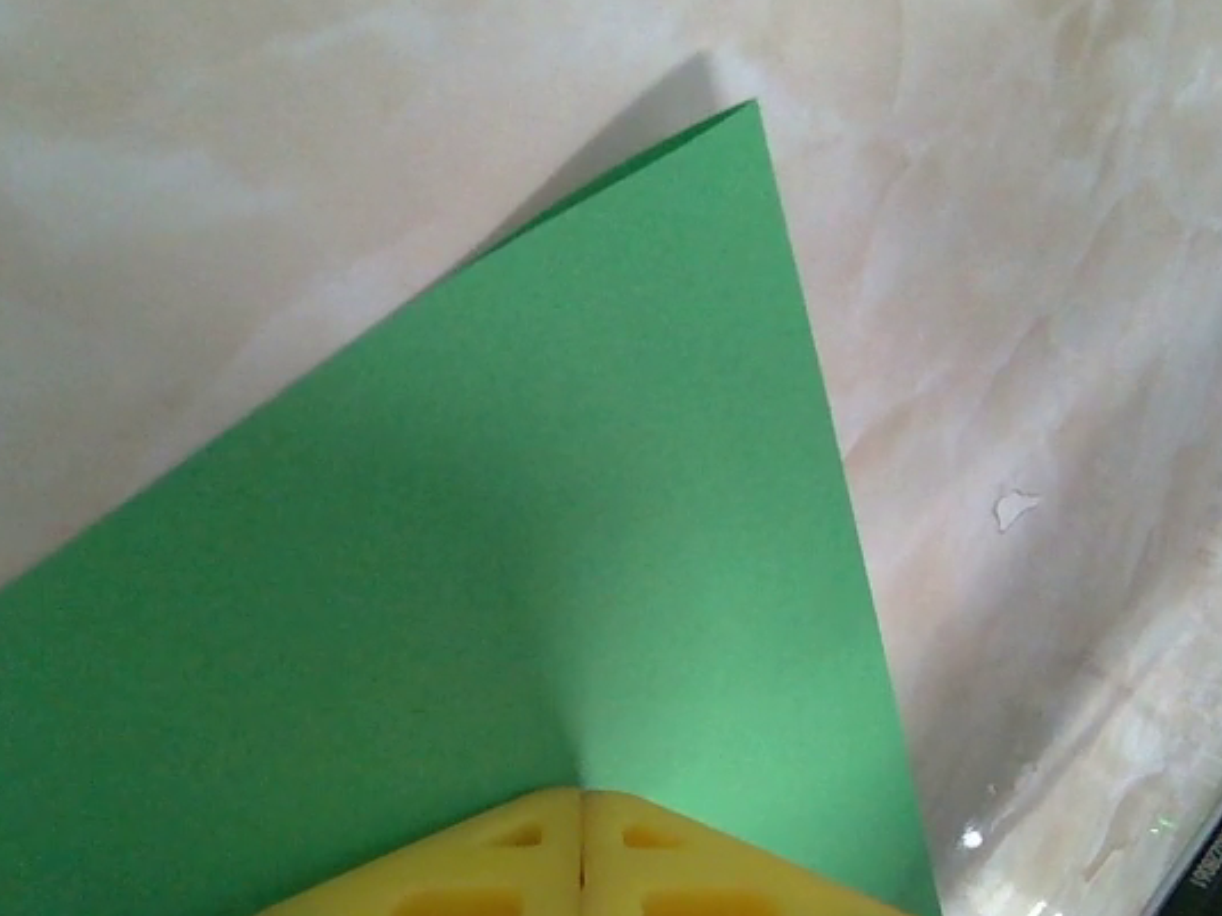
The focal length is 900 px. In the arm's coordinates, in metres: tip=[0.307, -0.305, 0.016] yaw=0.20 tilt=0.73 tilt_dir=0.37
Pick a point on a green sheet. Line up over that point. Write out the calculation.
Green sheet: pixel (531, 547)
Where the gripper would land: (577, 834)
Offset right in the picture ≈ -0.006 m
Offset up in the picture ≈ 0.034 m
Picture right, in the arm's axes = (cos(yaw), sin(yaw)) = (cos(0.20), sin(0.20)) = (0.980, 0.199)
Picture up, in the arm's axes = (-sin(yaw), cos(yaw)) = (-0.199, 0.980)
Move = offset right × picture right + offset up × picture up = -0.006 × (0.980, 0.199) + 0.034 × (-0.199, 0.980) = (-0.013, 0.032) m
New position = tip + move = (0.307, -0.305) + (-0.013, 0.032) = (0.294, -0.273) m
Distance to move = √((-0.013)² + 0.032²) = 0.035 m
Lined up already (within 0.02 m)? 0.035 ≥ 0.02, so no
